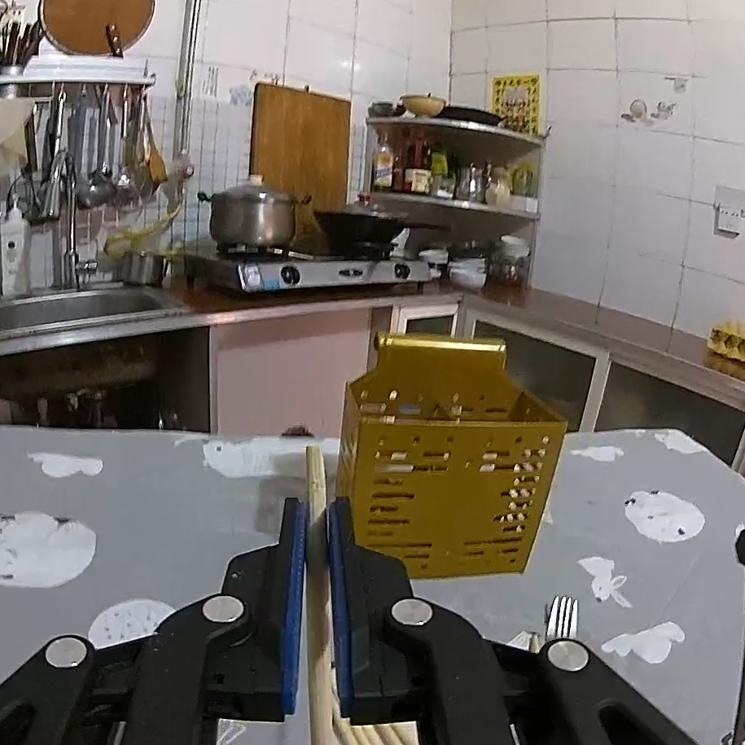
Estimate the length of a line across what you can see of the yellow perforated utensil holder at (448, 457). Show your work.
Actual size ≈ 18.3 cm
Opposite edges: (444, 577), (459, 339)
Size in the image = sqrt((459 - 444)^2 + (577 - 339)^2) = 238 px
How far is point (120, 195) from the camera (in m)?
1.332
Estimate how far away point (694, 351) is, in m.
1.193
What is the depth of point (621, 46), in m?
1.372
